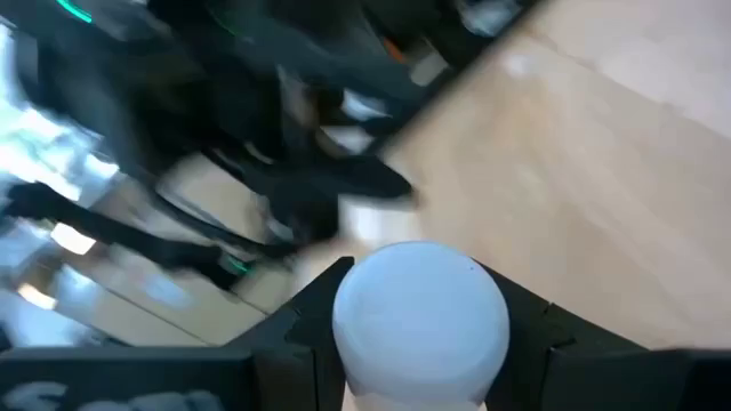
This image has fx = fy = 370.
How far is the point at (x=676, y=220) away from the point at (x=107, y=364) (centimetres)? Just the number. 21.9
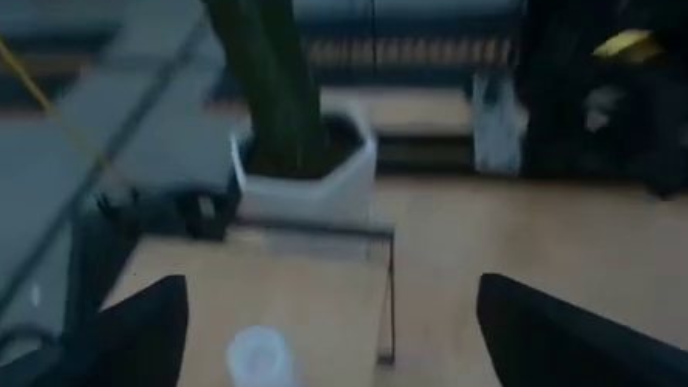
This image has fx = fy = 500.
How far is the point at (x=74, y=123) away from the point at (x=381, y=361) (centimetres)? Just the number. 221.8
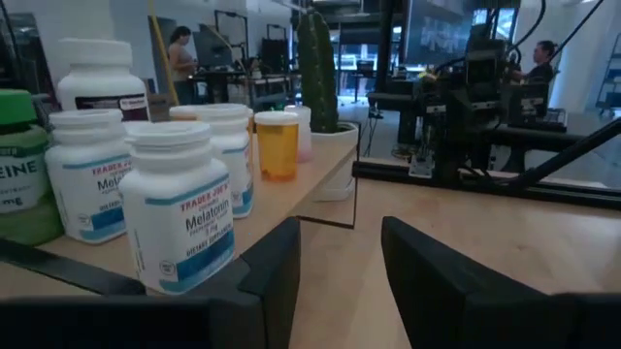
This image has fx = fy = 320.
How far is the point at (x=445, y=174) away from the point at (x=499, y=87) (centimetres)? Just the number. 25.0
